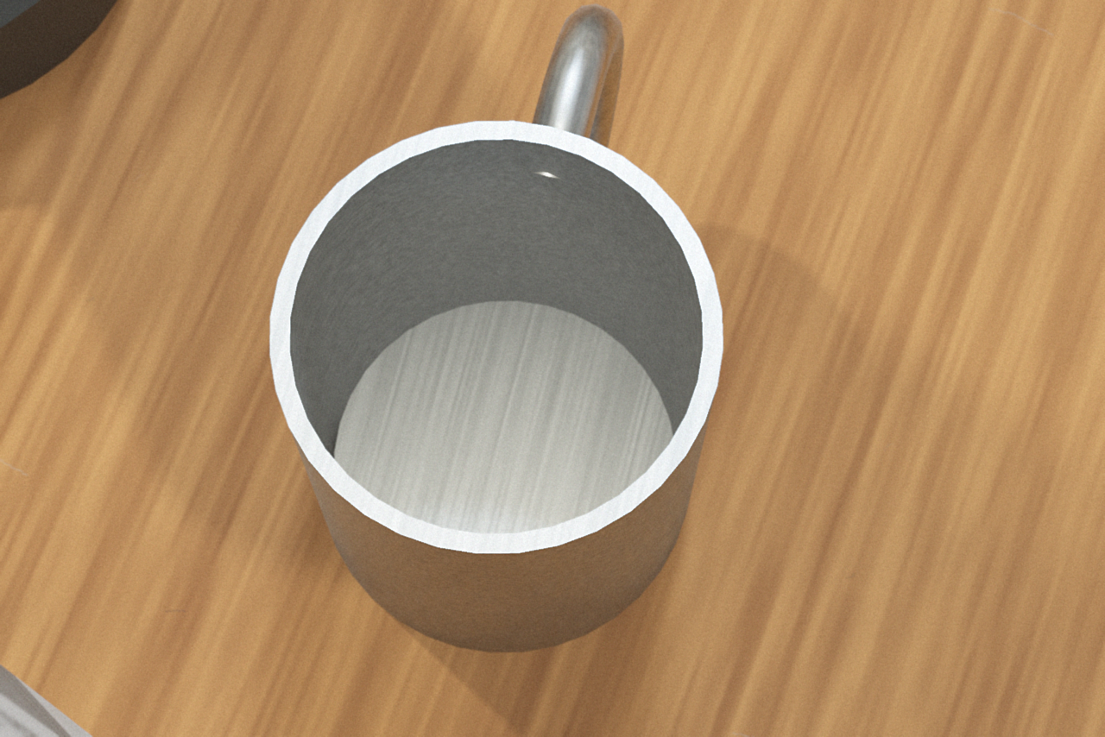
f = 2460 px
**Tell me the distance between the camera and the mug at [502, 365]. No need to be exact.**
Approx. 465 millimeters

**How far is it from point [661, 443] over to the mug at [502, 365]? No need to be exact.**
Approx. 33 millimeters

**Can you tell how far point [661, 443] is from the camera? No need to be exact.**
Approx. 460 millimeters

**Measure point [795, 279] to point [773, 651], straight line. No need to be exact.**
Approx. 72 millimeters

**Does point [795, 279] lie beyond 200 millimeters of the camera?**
Yep

